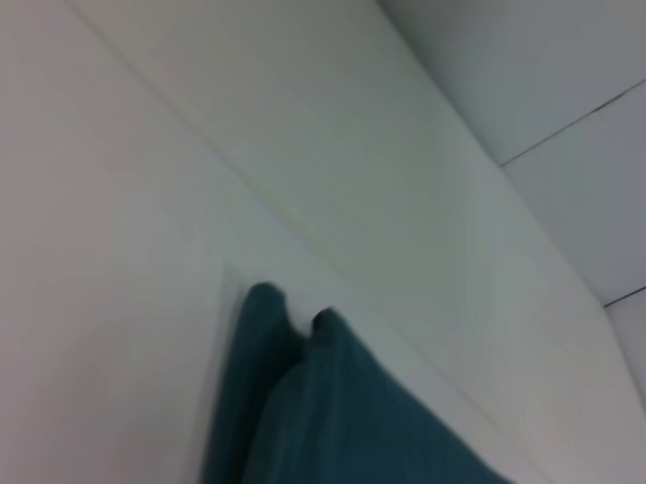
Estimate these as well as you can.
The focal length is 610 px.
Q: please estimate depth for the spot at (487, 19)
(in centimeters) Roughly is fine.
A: ~83 centimeters
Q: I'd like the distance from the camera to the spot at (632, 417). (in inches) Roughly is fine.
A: ~34 inches
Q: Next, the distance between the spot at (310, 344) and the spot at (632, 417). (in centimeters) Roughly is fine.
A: ~75 centimeters
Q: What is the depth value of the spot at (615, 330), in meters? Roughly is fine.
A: ~1.10 meters
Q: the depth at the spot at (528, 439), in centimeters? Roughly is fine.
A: ~49 centimeters
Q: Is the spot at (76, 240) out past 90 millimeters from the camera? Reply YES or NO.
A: YES
